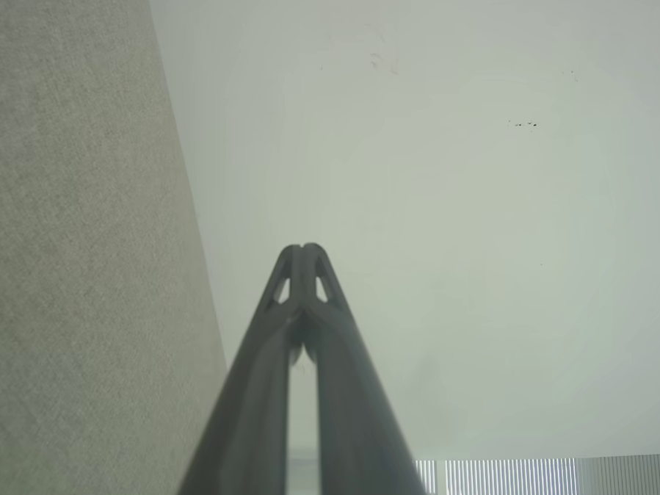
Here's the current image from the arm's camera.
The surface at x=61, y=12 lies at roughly 6.8 inches from the camera.
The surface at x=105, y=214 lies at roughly 8.5 inches from the camera.
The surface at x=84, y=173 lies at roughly 7.7 inches from the camera.
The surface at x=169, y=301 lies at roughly 12.3 inches from the camera.
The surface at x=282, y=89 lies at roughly 20.8 inches from the camera.
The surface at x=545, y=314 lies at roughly 33.4 inches from the camera.
